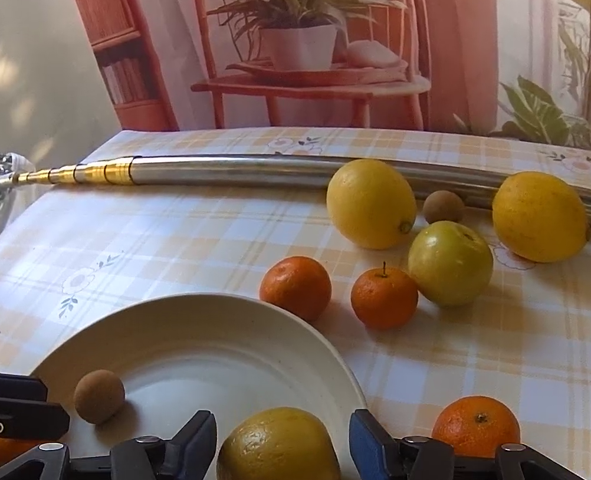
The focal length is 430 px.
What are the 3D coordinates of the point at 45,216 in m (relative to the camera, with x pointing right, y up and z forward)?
(-0.279, 0.037, 0.445)

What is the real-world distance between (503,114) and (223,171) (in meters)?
0.500

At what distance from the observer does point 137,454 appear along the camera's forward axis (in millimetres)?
82

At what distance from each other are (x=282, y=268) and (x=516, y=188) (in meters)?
0.148

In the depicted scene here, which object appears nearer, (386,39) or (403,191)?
(403,191)

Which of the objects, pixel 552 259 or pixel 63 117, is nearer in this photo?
pixel 552 259

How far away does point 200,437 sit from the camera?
0.109 meters

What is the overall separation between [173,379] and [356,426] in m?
0.136

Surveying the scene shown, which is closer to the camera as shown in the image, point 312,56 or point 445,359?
point 445,359

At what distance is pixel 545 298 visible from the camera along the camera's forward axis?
0.233m

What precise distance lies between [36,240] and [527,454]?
45.5 centimetres

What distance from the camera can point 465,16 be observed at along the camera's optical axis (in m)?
0.579

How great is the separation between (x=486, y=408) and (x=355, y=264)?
142mm

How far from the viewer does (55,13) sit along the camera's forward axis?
39.59 inches

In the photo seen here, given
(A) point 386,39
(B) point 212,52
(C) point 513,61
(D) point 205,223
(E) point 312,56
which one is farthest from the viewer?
(B) point 212,52

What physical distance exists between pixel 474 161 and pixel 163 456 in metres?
0.363

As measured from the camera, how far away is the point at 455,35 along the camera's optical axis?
1.994ft

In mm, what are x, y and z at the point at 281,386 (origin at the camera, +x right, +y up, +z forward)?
(-7, -71, 208)

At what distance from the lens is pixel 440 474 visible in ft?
0.241

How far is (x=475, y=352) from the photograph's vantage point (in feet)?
0.701

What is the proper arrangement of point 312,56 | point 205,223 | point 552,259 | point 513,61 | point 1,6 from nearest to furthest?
point 552,259 < point 205,223 < point 513,61 < point 312,56 < point 1,6

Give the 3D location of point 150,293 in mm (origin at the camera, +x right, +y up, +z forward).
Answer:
(-101, -35, 298)

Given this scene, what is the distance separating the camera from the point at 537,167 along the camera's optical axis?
355 millimetres
